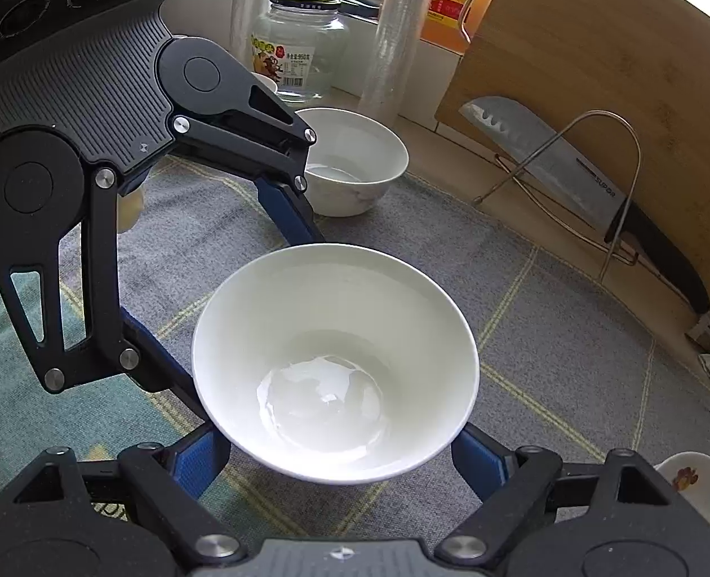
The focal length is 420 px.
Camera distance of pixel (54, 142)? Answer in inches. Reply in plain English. The distance between the lens and pixel (54, 142) is 4.1 inches.
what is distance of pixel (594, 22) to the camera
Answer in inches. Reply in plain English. Pixel (594, 22) has a depth from the camera of 11.1 inches.
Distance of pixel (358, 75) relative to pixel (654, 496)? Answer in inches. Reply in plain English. The estimated distance from pixel (358, 75) to pixel (654, 496) is 21.3 inches.
